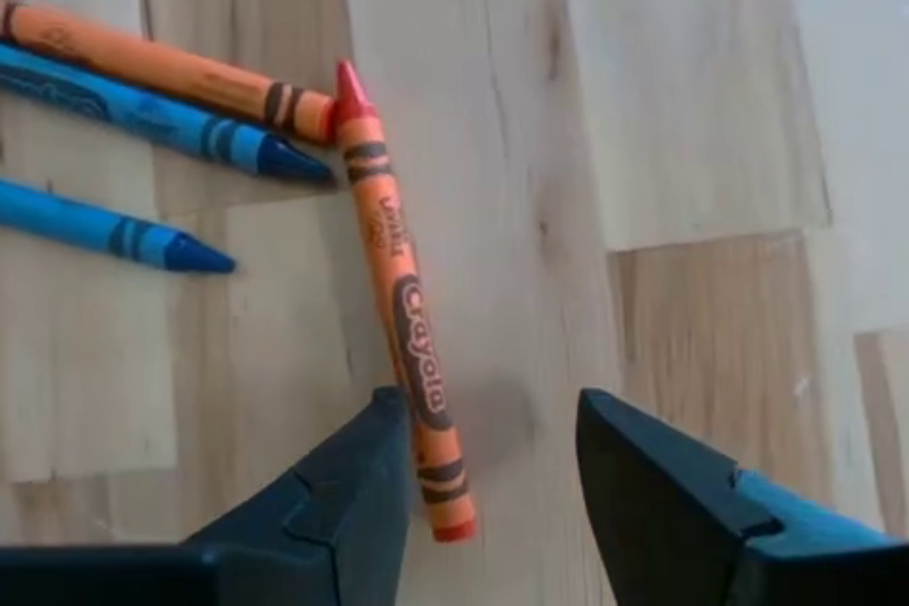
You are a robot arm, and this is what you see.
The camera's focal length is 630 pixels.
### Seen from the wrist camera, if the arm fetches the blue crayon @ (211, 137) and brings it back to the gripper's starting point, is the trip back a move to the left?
no

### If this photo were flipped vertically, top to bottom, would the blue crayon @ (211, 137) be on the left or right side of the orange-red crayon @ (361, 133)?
left

